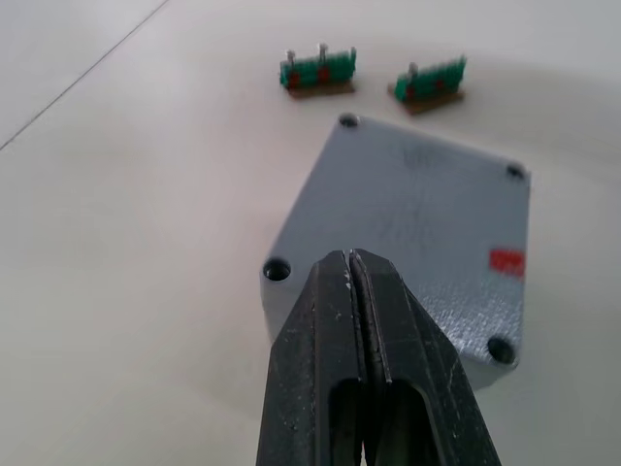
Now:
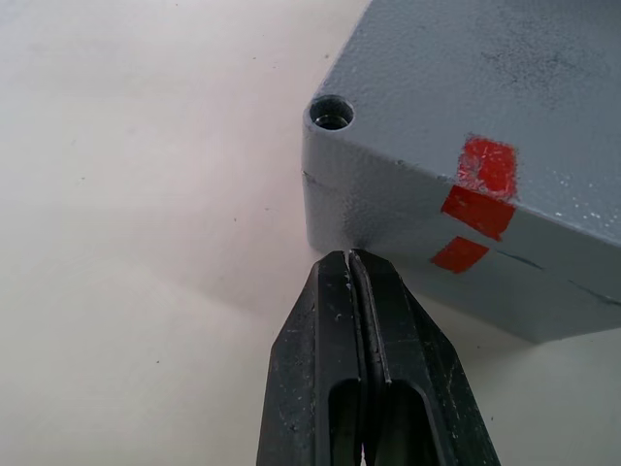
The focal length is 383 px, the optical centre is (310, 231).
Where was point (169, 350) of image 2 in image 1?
out of view
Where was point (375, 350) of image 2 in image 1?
on the gripper
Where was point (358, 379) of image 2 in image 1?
on the gripper
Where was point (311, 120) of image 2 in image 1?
moved
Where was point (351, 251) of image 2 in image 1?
on the gripper
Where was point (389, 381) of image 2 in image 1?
on the gripper
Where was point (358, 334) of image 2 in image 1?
on the gripper
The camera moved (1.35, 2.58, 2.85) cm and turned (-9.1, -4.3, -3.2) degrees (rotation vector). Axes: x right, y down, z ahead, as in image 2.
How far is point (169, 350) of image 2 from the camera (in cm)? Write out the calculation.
Same point in image 1: out of view, so can't triangulate
Estimated depth ≈ 10.6 cm
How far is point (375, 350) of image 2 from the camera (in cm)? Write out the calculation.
Same point in image 1: it moves with the camera, so can't triangulate
Estimated depth ≈ 6.2 cm
